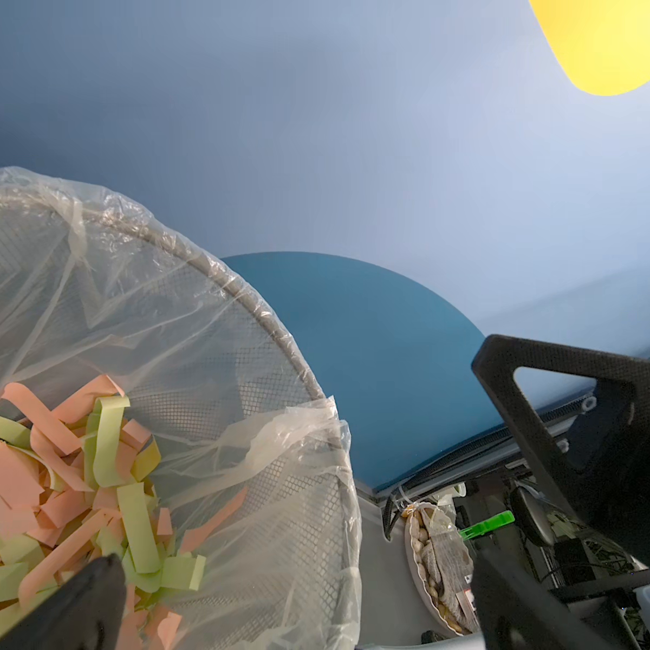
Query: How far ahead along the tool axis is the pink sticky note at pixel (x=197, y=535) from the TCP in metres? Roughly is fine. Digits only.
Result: 0.13
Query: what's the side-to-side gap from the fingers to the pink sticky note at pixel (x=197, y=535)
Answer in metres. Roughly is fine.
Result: 0.08 left
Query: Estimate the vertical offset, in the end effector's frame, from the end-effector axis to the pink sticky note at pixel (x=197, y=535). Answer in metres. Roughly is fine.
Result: 0.17 down
